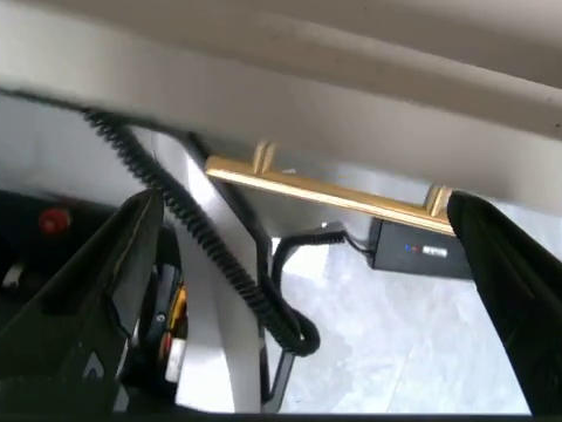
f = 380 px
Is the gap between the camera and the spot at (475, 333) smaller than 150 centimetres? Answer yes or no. Yes.
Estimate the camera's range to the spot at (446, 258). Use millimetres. 680 millimetres.
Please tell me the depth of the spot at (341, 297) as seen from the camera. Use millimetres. 707 millimetres.
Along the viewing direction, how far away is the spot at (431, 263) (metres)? 0.684 metres.
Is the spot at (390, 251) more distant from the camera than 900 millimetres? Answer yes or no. No.
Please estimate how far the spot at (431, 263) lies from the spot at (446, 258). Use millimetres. 28 millimetres.
